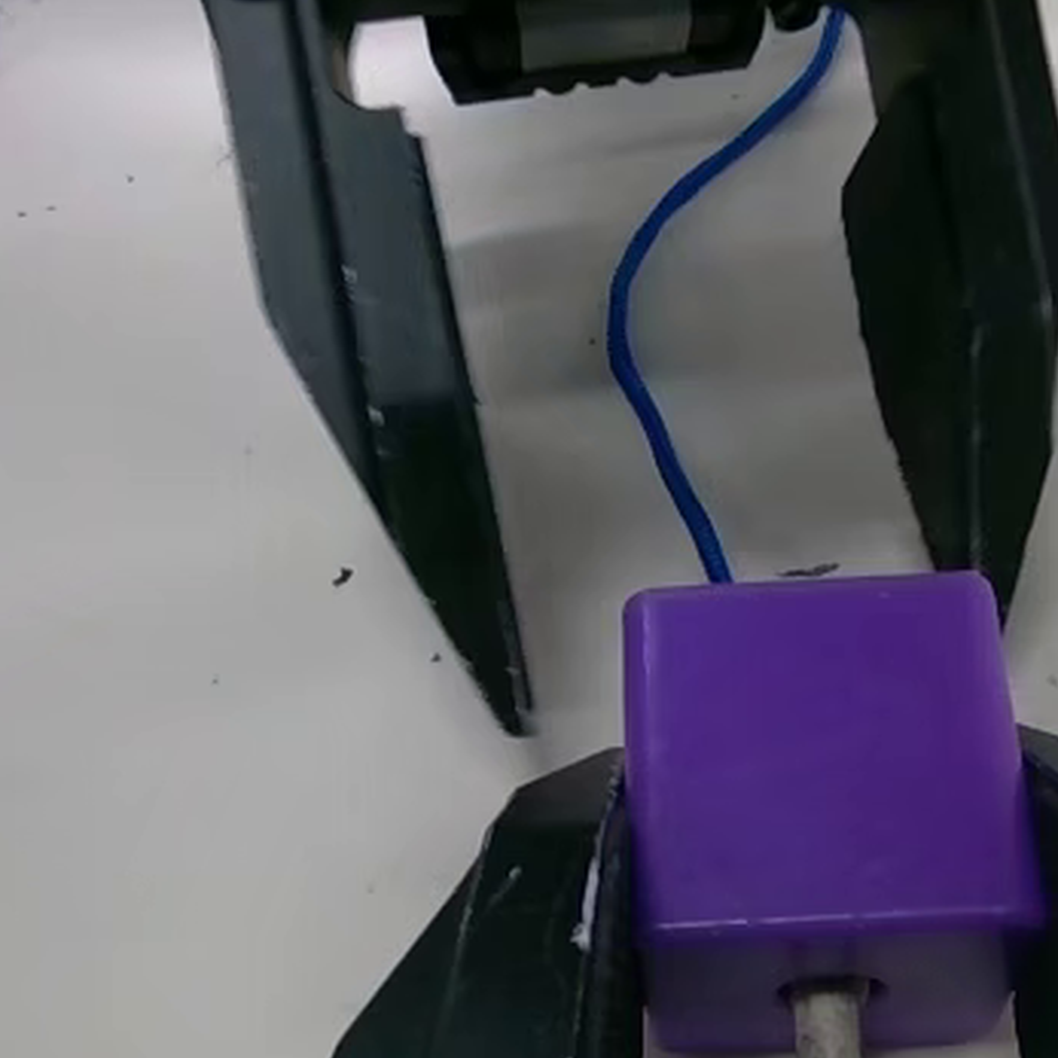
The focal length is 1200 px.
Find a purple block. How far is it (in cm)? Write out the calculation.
Position in the image: (824, 766)
Edge pixels: (816, 582), (843, 975)
Size in the image = √((843 − 816)² + (975 − 582)²) = 394 px
Physical size ≈ 2.8 cm
Distance = focal length × physical size / size in the image = 1200 × 2.8 / 394 = 8.5 cm
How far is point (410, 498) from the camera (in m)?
0.098
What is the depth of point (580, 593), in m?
0.120
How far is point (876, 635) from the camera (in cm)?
8.7
